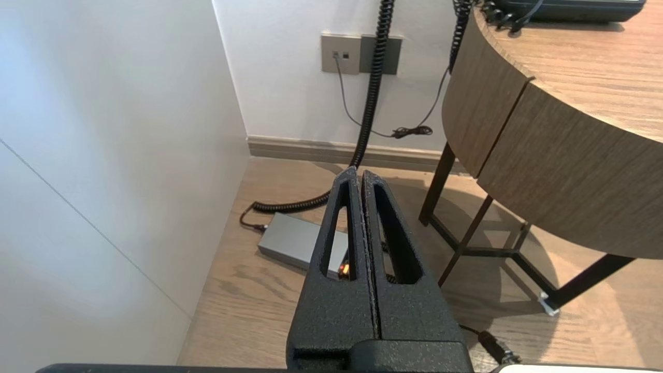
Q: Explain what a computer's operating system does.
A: It manages the computer's hardware and lets other programs run on it.
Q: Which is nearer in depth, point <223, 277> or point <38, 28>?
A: Point <38, 28>
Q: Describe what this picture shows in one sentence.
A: A closed black gripper points down toward a wooden floor in the corner of a room, with a grey box and a coiled black cable on the floor and a curved wooden table on the right.
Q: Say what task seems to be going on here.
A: Unclear; perhaps reaching toward the grey box
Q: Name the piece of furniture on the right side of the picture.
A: It is a rounded wooden table with dark legs.
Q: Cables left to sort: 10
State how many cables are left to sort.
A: 10 cables
